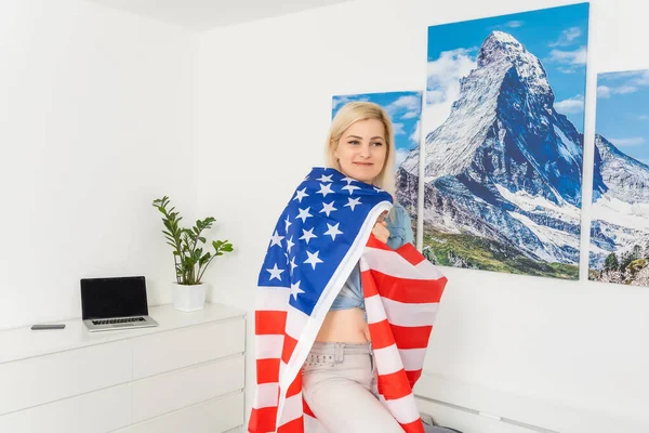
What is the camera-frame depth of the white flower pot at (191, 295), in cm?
320.7
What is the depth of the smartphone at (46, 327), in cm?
271.1
